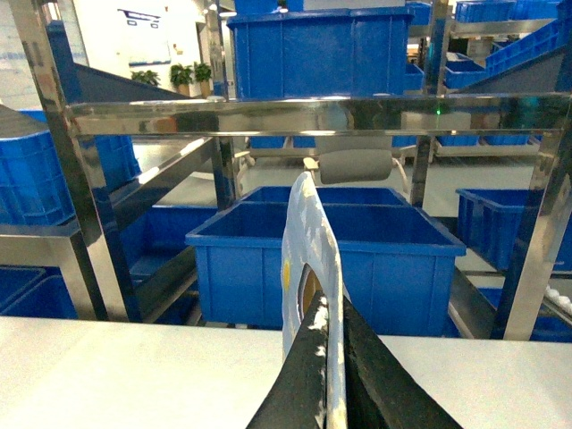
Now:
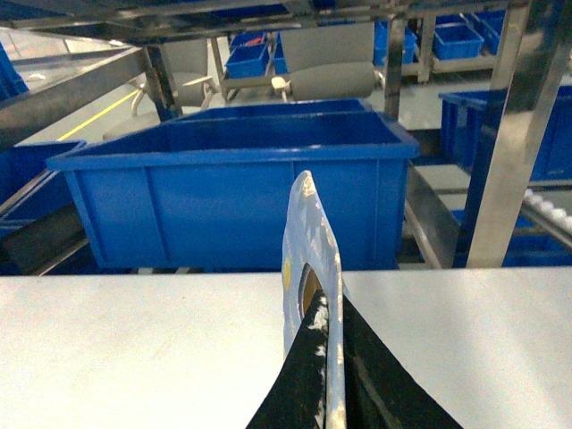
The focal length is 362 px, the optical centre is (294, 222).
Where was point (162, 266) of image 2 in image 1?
[257, 323]
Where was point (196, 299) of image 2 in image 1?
hidden
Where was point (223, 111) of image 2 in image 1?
[273, 190]
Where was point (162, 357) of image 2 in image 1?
hidden
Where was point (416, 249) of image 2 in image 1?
[451, 321]
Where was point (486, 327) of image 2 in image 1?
[524, 383]
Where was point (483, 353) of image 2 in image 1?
[525, 401]
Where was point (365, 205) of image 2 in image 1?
[425, 286]
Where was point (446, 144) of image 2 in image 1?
[463, 231]
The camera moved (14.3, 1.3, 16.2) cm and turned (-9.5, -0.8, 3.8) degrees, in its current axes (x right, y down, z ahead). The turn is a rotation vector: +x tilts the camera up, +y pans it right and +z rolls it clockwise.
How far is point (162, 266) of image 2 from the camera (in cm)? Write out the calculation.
Match in image 1: (257, 323)
Lens distortion: small
Without the rotation = (257, 323) rotated by (9.5, 0.8, -3.8) degrees = (268, 263)
Shift in x = 268 - 162 = 106 px
Pixels from centre = 268 - 294 = -26 px
Depth = (focal length * move right - pixels from centre * move ahead) / shift = (362 * 14.3 - (-26) * 16.2) / 106 = (5176.6 - (-421.2)) / 106 = 5597.8 / 106 = 52.8 cm
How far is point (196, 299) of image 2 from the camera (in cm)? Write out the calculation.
Match in image 1: hidden, so can't triangulate
Depth ≈ 40.1 cm
